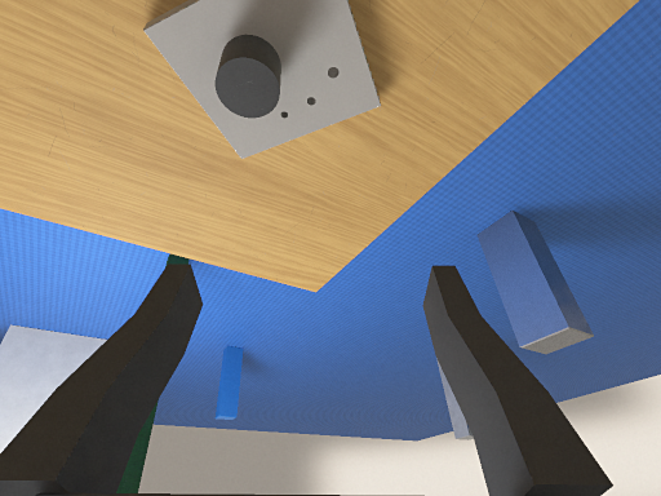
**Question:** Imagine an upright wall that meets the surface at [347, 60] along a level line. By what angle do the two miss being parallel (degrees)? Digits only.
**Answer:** 90

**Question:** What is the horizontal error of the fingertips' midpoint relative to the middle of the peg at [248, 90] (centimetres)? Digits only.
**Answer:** 3.6

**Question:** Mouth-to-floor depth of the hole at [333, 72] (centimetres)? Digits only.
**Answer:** 0.4

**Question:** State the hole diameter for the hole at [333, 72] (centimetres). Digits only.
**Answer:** 0.8

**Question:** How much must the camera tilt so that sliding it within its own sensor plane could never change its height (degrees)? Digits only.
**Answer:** 53

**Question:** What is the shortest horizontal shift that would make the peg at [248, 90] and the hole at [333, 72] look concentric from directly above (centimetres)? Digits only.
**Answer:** 5.4

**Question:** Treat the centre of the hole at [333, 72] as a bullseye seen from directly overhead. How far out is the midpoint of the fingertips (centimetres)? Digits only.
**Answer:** 1.8

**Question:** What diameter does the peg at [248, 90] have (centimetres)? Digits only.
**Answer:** 3.9

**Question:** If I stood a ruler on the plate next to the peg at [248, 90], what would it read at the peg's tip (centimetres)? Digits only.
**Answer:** 3.0

